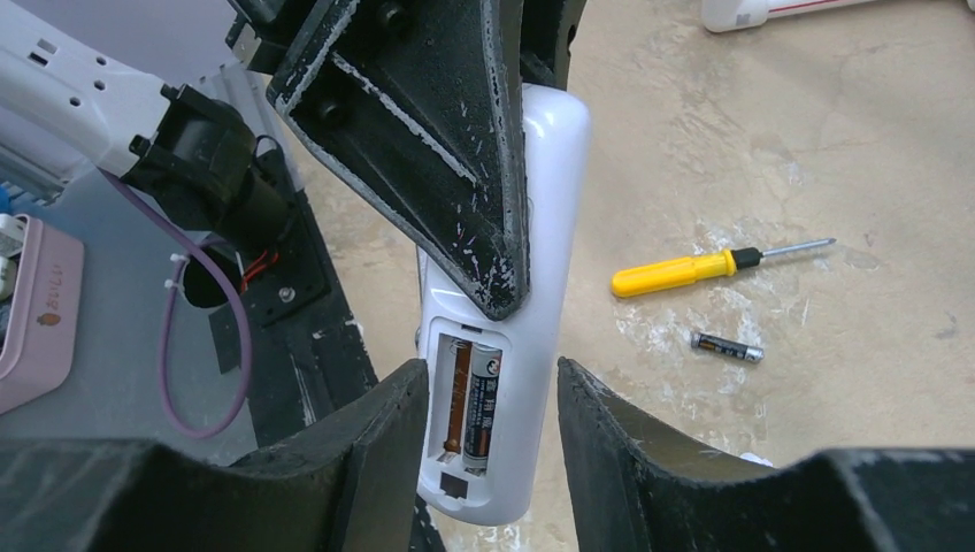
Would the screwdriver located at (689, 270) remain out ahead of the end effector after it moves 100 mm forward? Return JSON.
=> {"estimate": true}
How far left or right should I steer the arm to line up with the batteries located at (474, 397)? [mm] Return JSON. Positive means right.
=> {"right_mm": -5}
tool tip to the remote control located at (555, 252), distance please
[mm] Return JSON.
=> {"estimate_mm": 40}
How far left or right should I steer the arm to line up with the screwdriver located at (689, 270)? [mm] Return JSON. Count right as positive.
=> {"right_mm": 132}
